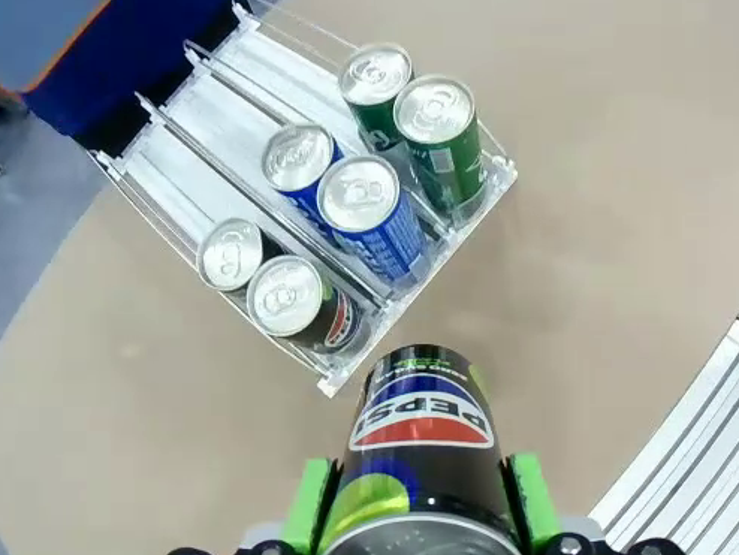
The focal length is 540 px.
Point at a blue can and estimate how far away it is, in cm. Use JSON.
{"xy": [364, 202], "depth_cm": 31.7}
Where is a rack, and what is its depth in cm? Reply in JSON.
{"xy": [190, 169], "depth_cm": 51.0}
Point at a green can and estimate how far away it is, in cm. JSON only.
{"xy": [437, 120], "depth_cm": 32.0}
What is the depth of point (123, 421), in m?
0.469
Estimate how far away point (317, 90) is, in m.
0.502
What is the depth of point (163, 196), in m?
0.507
